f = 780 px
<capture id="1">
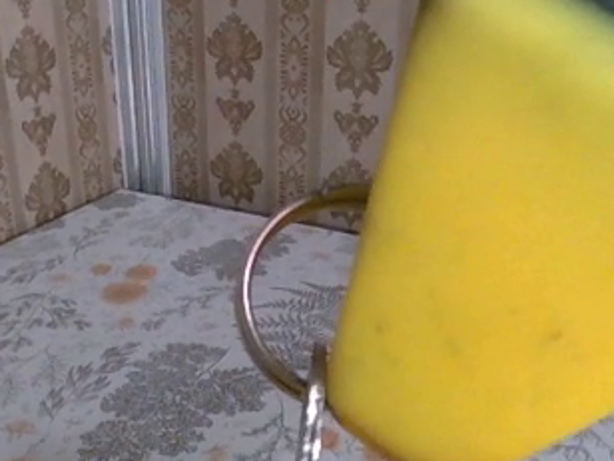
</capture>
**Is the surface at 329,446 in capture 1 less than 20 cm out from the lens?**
nope

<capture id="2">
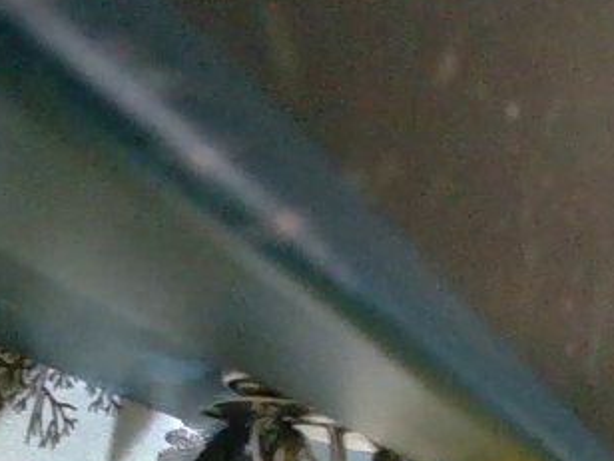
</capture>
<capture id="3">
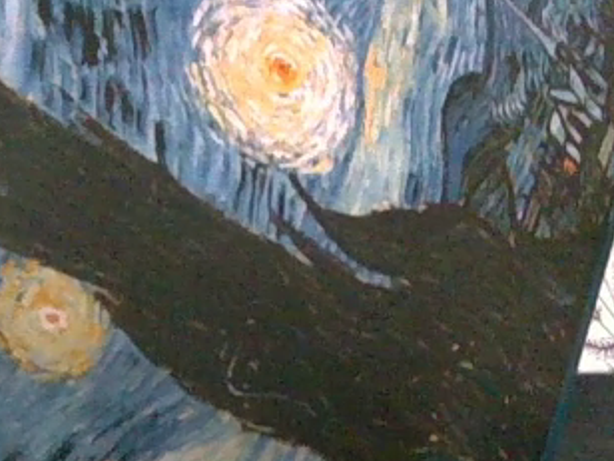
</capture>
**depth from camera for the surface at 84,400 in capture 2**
11.0 cm

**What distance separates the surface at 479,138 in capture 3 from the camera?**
11.1 cm

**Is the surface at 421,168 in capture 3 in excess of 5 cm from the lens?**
yep

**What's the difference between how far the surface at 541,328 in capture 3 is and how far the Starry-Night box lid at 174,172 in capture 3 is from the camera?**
3.0 cm

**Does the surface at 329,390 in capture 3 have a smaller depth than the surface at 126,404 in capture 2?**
yep

